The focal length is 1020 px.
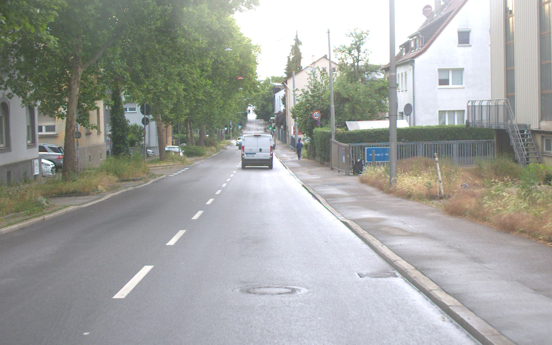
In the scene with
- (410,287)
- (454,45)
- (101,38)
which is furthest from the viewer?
(454,45)

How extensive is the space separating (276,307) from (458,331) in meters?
2.10

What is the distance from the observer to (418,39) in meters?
79.7

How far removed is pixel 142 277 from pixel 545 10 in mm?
33092

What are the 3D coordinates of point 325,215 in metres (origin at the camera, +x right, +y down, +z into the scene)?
(1.14, 0.98, 23.58)

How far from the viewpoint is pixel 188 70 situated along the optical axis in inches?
2649

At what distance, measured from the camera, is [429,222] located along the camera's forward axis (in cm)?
1988

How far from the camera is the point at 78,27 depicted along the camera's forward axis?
33.4 metres

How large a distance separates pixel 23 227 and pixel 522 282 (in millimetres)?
11472

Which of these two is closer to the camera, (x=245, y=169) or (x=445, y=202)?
(x=445, y=202)

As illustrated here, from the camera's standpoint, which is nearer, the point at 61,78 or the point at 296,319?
the point at 296,319

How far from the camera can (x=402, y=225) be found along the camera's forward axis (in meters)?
19.5

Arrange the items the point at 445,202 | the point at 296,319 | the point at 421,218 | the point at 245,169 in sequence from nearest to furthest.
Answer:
the point at 296,319 < the point at 421,218 < the point at 445,202 < the point at 245,169

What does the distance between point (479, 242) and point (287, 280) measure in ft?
14.4

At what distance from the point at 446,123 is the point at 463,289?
54.3m

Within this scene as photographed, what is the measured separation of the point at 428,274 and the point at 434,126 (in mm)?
52269

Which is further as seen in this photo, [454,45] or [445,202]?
[454,45]

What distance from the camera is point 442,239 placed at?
53.7 feet

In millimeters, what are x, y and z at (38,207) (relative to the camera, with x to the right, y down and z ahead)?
(-5467, 792, 23536)

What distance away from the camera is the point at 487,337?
8143 mm

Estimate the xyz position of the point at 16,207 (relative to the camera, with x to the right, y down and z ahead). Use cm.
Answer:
(-557, 74, 2196)

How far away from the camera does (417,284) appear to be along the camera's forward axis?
1187 centimetres

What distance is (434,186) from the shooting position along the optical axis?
91.9 feet
